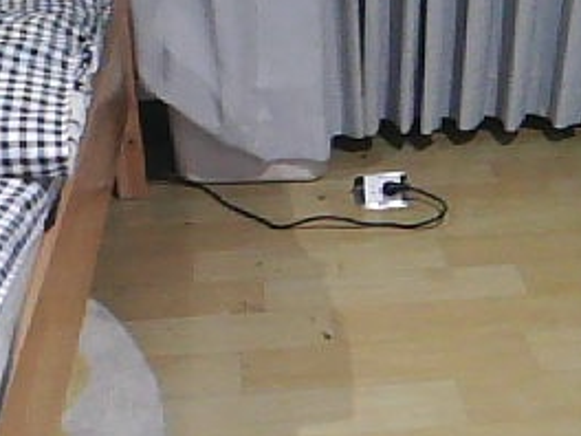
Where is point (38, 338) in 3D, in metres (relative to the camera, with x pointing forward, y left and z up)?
(1.244, 0.281, -0.136)

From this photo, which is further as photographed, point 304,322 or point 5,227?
point 304,322

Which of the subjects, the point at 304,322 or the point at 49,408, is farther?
the point at 304,322

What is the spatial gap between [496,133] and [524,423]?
3.599 ft

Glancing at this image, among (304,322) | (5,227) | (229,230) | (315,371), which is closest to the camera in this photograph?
(5,227)

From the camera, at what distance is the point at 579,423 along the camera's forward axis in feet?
5.016

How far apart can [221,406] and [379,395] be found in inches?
10.82

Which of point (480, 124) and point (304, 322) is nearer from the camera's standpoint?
point (304, 322)

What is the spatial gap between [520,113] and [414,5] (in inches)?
13.51

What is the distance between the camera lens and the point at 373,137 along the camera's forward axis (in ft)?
8.852

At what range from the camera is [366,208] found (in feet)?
7.748

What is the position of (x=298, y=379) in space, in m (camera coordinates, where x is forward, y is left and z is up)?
(1.788, -0.013, -0.267)

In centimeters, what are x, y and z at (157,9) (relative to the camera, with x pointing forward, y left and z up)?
(232.2, 27.2, 42.7)

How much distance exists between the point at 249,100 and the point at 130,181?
31.4 centimetres

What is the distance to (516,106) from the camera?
2.419 metres

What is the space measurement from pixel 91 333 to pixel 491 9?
120.9 cm

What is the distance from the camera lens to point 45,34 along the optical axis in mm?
1578

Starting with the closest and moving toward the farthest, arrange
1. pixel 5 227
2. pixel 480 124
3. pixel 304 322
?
pixel 5 227
pixel 304 322
pixel 480 124

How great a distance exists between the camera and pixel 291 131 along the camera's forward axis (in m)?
2.418

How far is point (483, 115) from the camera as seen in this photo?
243.1 centimetres

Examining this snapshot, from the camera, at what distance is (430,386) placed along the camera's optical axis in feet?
5.318

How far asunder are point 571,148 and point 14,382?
162.3 centimetres

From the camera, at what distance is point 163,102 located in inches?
91.41
